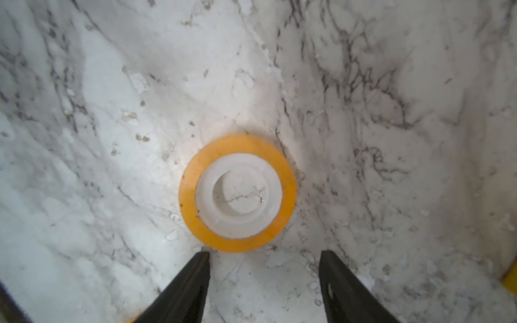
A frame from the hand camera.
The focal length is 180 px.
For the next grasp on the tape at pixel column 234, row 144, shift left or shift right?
Left.
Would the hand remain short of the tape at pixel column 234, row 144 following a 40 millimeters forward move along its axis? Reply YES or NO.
NO
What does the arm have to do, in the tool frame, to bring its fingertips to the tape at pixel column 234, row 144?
Left by 13 millimeters, up by 56 millimeters and forward by 17 millimeters.
